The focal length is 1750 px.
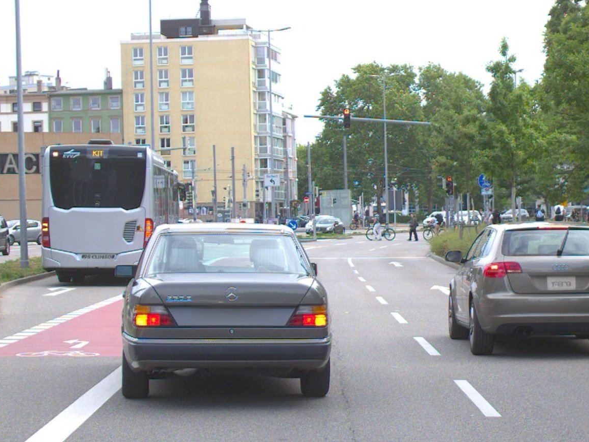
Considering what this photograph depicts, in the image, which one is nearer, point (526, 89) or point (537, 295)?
point (537, 295)

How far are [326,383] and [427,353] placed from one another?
520 cm

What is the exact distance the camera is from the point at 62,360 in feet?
60.1

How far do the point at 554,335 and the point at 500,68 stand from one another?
27.7 m

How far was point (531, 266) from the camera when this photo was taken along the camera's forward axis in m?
17.9

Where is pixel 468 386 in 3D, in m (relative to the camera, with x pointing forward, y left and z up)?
(15.30, -1.52, -1.44)

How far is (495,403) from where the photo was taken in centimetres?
1387

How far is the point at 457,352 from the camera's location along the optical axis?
1922 cm

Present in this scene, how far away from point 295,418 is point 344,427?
2.02 feet

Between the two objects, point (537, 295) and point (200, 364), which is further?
point (537, 295)

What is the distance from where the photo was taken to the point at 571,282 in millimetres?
17795

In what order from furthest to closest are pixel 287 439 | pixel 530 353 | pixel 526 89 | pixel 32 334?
pixel 526 89 > pixel 32 334 > pixel 530 353 > pixel 287 439

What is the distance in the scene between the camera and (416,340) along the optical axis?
21.1m

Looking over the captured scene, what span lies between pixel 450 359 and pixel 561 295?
1392mm

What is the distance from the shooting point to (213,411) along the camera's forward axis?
13522 mm

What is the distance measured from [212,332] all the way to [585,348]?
766cm

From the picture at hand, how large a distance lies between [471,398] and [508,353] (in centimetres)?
411

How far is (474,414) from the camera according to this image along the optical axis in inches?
520

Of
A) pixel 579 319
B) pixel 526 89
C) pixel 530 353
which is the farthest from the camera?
pixel 526 89

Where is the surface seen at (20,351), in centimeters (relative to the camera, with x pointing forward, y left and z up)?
(1943, 301, -143)

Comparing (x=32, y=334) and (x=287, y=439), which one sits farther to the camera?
(x=32, y=334)

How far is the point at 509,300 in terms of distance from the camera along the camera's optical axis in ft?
58.5

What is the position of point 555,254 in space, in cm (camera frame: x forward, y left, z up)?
(1774, -266, -34)
